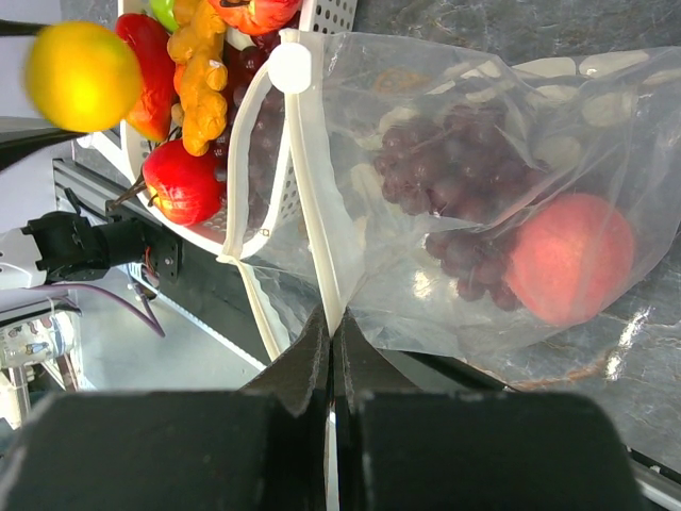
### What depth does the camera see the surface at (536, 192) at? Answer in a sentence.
It's roughly 11.1 inches from the lens.

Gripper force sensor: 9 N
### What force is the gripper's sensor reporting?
The gripper's force sensor reports 9 N.

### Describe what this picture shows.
A gripper is holding the edge of a clear plastic bag with fruit in it, beside a white basket of colourful fruits and vegetables on a dark grey surface.

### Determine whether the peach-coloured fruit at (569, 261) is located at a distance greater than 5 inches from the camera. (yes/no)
Yes

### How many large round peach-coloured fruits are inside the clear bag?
Just one

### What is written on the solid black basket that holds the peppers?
The basket is white with holes in it, not solid black.

